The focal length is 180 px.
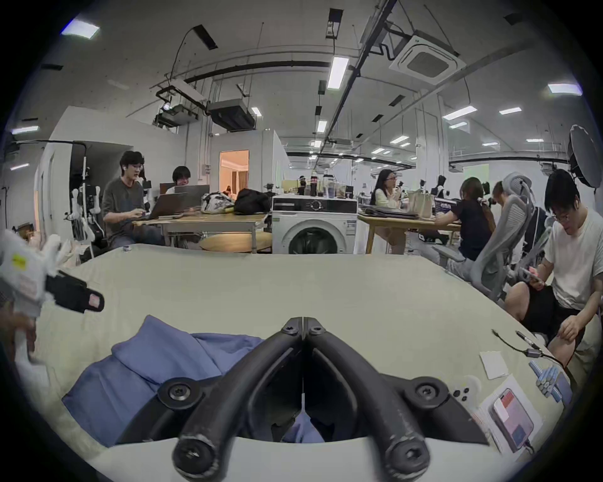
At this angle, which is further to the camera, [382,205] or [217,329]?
[382,205]

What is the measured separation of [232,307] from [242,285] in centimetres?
13.4

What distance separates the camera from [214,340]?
0.314 m

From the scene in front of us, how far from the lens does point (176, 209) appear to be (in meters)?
1.106

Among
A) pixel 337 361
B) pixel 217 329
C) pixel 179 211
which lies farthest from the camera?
pixel 179 211

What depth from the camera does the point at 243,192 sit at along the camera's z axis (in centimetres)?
111.5

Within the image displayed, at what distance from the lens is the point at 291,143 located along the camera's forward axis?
7.240m

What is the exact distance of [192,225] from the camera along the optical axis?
3.549ft

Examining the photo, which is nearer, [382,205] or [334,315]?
[334,315]

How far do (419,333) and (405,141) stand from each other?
8.141 metres

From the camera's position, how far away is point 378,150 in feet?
23.193

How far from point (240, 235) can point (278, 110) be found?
7015 mm

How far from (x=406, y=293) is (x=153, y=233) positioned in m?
1.760

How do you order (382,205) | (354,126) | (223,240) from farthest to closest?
1. (354,126)
2. (382,205)
3. (223,240)

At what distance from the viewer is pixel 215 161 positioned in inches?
211.64

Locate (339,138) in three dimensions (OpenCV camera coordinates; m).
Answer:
(1.776, -4.731, 7.240)

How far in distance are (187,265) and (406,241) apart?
198.3 centimetres

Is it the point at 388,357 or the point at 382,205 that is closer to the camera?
the point at 388,357

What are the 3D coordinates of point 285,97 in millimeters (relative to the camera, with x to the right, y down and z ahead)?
(-631, -5555, 5426)

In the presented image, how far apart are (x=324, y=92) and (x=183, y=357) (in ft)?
25.308

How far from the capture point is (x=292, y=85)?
4727 millimetres

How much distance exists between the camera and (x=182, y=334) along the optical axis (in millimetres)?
310

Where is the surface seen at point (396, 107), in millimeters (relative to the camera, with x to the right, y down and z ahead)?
(4025, -5698, 5467)
